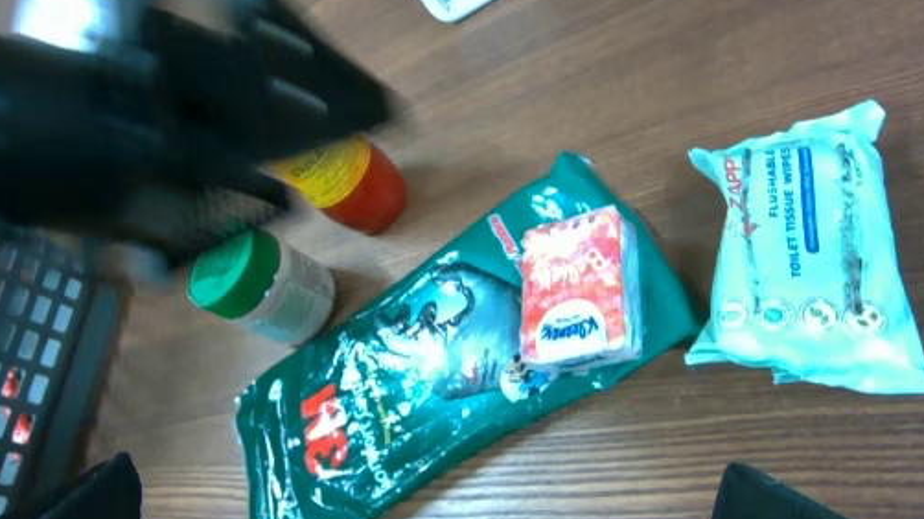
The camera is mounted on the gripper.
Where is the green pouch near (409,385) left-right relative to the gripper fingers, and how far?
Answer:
Maybe 0.4 inches left.
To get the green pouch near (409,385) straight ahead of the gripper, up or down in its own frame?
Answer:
Move the gripper down.
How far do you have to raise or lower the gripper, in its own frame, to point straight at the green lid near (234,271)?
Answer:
Move 3.3 inches down.
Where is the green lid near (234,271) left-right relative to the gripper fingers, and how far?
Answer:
Maybe 4.8 inches left.
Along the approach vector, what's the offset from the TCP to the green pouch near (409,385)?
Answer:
Around 8.6 inches forward.
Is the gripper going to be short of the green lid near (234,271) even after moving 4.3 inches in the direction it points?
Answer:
yes
